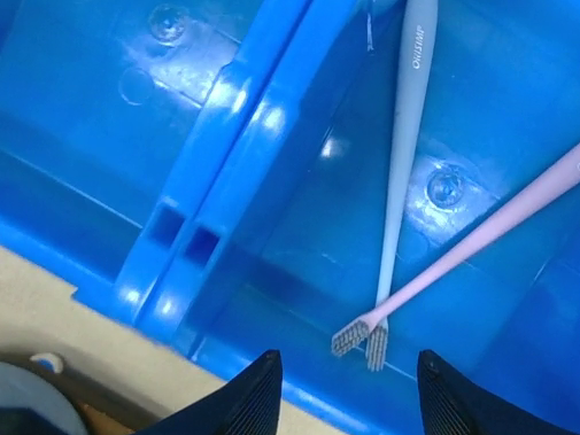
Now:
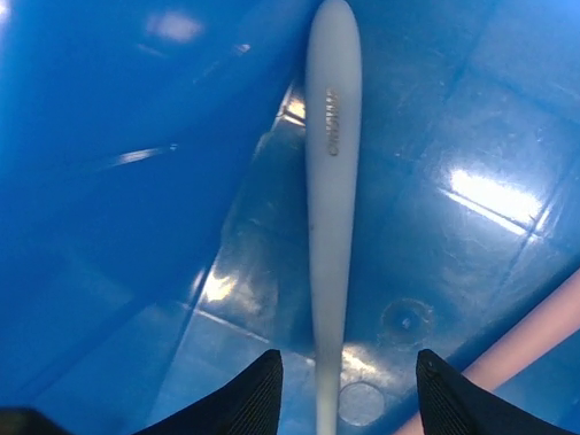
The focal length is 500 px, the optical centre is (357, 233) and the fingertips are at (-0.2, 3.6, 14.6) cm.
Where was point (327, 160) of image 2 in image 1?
[412, 70]
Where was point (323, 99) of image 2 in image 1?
[414, 31]
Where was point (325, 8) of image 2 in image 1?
out of view
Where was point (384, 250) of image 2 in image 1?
[437, 136]
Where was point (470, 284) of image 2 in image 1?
[490, 164]
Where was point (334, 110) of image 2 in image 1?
[420, 39]
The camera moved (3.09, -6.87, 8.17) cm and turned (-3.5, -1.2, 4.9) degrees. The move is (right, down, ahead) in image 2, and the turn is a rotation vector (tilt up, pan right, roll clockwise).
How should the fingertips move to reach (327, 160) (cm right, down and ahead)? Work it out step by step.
Match in image 1: (412, 70)
Lens distortion: small
Corrected for the turn = (412, 70) rotated by (3.5, 1.2, -4.9) degrees = (408, 30)
Parallax in y = 30 − 160 = -130 px
Pixels from centre = 30 − 233 = -203 px
Depth = (focal length × move down − pixels from centre × move ahead) ÷ parallax = (500 × (-6.87) − (-203) × 8.17) ÷ (-130) = (-3435 − (-1658.51)) ÷ (-130) = -1776.49 ÷ (-130) = 13.7 cm
Right of the camera = (x − centre x) × depth ÷ focal length = (327 − 357) × 13.7 ÷ 500 = -0.8 cm
Down from the camera = (y − centre y) × depth ÷ focal length = (160 − 233) × 13.7 ÷ 500 = -2.0 cm
Offset = (right, down, depth) − fingertips = (-0.8, -2.0, 13.7) − (-0.2, 3.6, 14.6) = (-0.6, -5.6, -0.9) cm
Between the fingers? no
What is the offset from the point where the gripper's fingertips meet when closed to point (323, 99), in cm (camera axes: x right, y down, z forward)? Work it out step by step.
Match in image 1: (414, 31)
Lens distortion: small
Corrected for the turn = (414, 31) rotated by (3.5, 1.2, -4.9) degrees = (407, -11)
Parallax in y = -11 − 99 = -110 px
Pixels from centre = -11 − 233 = -244 px
Depth = (focal length × move down − pixels from centre × move ahead) ÷ parallax = (500 × (-6.87) − (-244) × 8.17) ÷ (-110) = (-3435 − (-1993.48)) ÷ (-110) = -1441.52 ÷ (-110) = 13.1 cm
Right of the camera = (x − centre x) × depth ÷ focal length = (323 − 357) × 13.1 ÷ 500 = -0.9 cm
Down from the camera = (y − centre y) × depth ÷ focal length = (99 − 233) × 13.1 ÷ 500 = -3.5 cm
Offset = (right, down, depth) − fingertips = (-0.9, -3.5, 13.1) − (-0.2, 3.6, 14.6) = (-0.7, -7.1, -1.5) cm
Between the fingers? no
